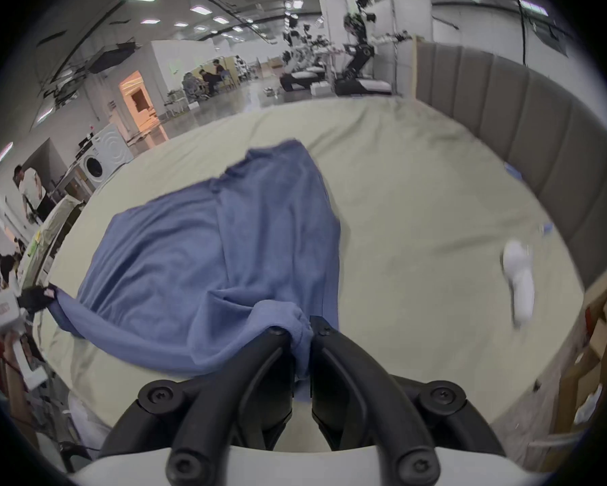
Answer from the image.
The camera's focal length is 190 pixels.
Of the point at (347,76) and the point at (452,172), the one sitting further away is the point at (347,76).
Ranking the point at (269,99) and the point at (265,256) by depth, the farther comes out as the point at (269,99).
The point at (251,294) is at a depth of 225 millimeters.
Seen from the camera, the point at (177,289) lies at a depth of 241 millimeters.
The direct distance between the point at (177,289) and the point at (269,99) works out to 3761 millimeters.
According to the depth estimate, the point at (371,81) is 1684 millimeters from the camera.
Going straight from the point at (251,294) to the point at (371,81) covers 2622 millimeters.
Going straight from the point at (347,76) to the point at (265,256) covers 2596 millimeters.
